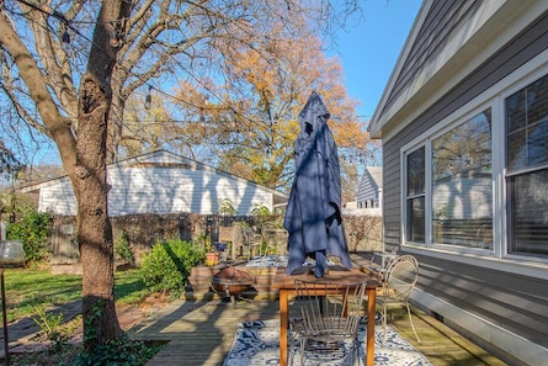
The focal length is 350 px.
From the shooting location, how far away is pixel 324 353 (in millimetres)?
2431

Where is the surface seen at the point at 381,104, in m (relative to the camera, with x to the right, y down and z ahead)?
(2.09, -1.51, 6.62)

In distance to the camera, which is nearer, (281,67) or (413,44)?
(413,44)

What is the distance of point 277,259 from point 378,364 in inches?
201

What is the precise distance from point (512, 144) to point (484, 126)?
0.56 meters

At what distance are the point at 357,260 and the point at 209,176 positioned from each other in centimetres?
745

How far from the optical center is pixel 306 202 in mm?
2921

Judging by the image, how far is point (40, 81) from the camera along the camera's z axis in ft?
11.6

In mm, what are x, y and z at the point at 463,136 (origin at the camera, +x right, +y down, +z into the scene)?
(2198, -536, 3826)

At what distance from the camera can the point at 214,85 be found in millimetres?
8988

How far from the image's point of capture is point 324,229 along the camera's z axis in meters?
2.90

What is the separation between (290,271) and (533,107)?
2.47 meters

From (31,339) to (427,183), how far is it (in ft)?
17.3

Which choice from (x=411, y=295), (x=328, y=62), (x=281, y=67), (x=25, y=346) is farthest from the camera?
(x=328, y=62)

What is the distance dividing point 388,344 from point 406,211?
8.61ft

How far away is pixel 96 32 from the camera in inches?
140

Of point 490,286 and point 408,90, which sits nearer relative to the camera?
point 490,286

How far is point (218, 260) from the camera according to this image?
23.4 ft

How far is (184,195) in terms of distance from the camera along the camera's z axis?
14.2 m

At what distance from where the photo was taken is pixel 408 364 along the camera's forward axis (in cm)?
281

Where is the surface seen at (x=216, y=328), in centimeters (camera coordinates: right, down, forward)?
(-68, 175, 415)

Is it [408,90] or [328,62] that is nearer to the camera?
[408,90]

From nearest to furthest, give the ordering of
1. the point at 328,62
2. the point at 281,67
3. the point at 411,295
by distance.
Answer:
the point at 411,295
the point at 281,67
the point at 328,62
